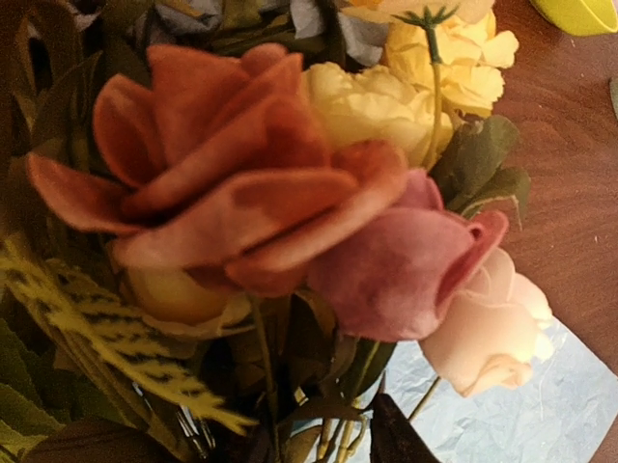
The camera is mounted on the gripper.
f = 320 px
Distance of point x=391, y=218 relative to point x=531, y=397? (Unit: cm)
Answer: 21.1
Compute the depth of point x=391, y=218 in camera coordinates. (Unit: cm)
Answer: 5.9
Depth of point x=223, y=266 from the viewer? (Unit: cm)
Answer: 6.1
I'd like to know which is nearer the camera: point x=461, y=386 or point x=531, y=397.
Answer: point x=461, y=386
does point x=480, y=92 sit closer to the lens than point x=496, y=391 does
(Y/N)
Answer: Y
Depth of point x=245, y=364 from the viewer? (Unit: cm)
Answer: 9.1
